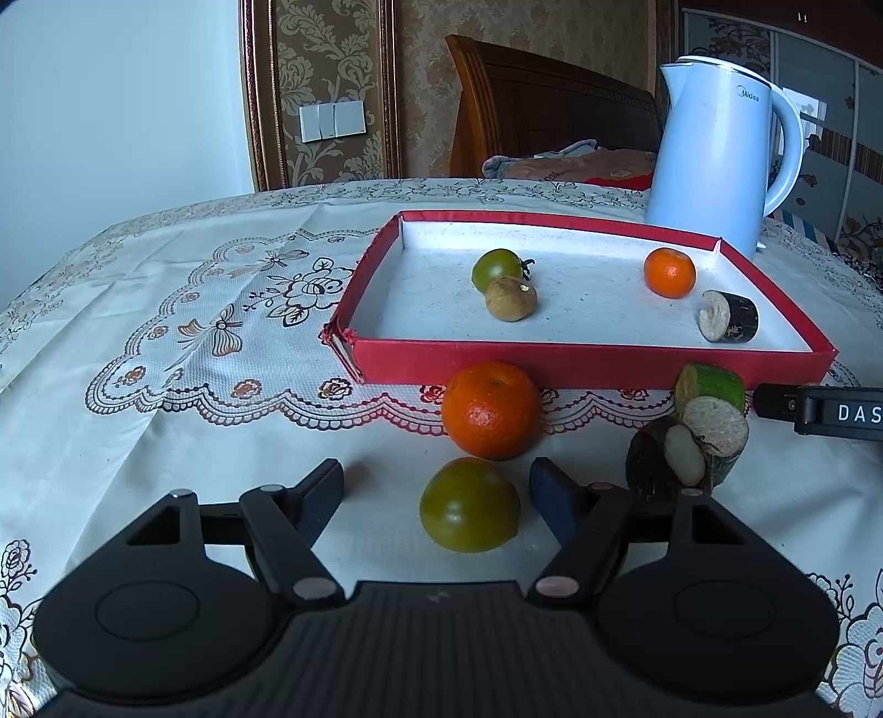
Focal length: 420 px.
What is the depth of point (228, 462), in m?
0.173
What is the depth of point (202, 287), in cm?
32.4
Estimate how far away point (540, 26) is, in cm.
118.9
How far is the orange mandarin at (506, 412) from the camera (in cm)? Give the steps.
Real size ≈ 4.2 cm
Endpoints: (443, 399), (541, 420)
Apparent size = √((541 - 443)² + (420 - 399)²) = 100 px
Depth = focal length · real size / apparent size = 420 · 4.2 / 100 = 17.6 cm
